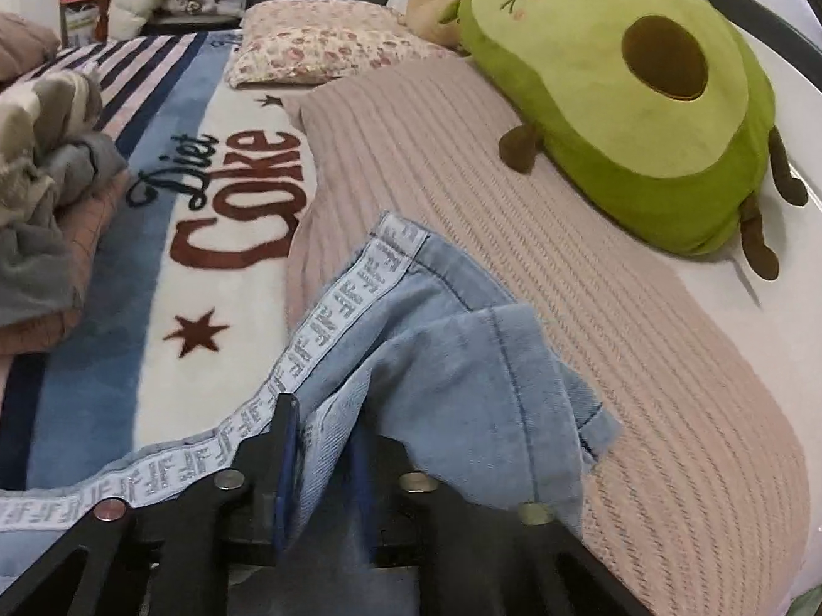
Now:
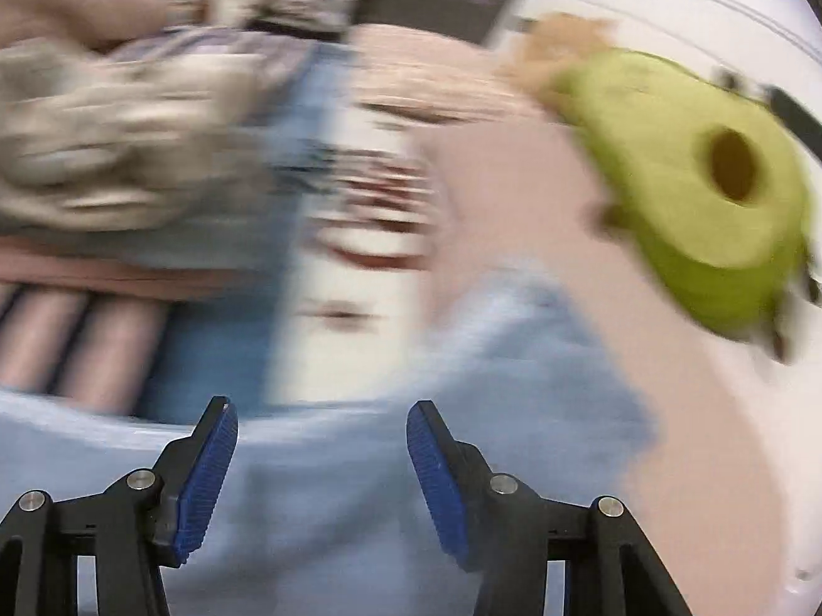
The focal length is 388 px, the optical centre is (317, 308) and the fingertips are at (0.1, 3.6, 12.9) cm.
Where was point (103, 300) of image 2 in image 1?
out of view
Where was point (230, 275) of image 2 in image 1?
[63, 317]
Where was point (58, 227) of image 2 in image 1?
out of view
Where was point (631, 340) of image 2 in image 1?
[577, 285]
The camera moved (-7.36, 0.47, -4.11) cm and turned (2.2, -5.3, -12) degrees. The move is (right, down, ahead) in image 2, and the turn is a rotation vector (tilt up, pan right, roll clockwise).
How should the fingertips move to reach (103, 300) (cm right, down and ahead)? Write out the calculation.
In image 1: out of view, so can't triangulate
Estimated depth ≈ 24.5 cm
Right of the camera ≈ -15.2 cm
Down from the camera ≈ -0.6 cm
Offset = (right, down, depth) - fingertips = (-15.2, -0.6, 24.5) - (0.1, 3.6, 12.9) = (-15.3, -4.2, 11.6) cm
Is that point where the fingertips would close? no
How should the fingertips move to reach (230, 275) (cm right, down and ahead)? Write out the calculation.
In image 1: (63, 317)
Lens distortion: too large to triangulate
Estimated depth ≈ 26.9 cm
Right of the camera ≈ -6.2 cm
Down from the camera ≈ -2.4 cm
Offset = (right, down, depth) - fingertips = (-6.2, -2.4, 26.9) - (0.1, 3.6, 12.9) = (-6.3, -6.0, 14.0) cm
Is that point where the fingertips would close? no
